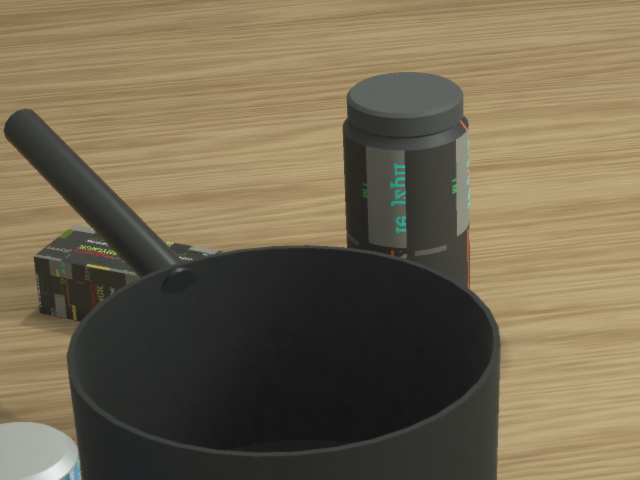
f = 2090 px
Q1. Can you tell how far the point at (409, 97) is from the camera?
A) 116.2 cm
B) 319.6 cm
C) 70.0 cm
D) 192.7 cm
A1. A

Q2. Work out which of the point at (413, 109) and the point at (24, 107) is closer to the camera.
A) the point at (24, 107)
B) the point at (413, 109)
A2. B

Q3. Depth reading at the pot seen at (270, 356)?
A) 107.8 cm
B) 24.6 cm
C) 51.5 cm
D) 11.8 cm
A3. A

Q4. Give me the range from the camera to the point at (39, 266).
A) 28.1 cm
B) 58.8 cm
C) 123.1 cm
D) 257.6 cm
A4. C

Q5. If I drew a straight line from the pot seen at (270, 356) to the jar seen at (409, 170), how long would it be?
A) 7.1 cm
B) 29.0 cm
C) 14.3 cm
D) 3.5 cm
A5. C

Q6. which one closer to camera, the jar seen at (409, 170) or the point at (27, 9)?
A) the jar seen at (409, 170)
B) the point at (27, 9)
A6. A

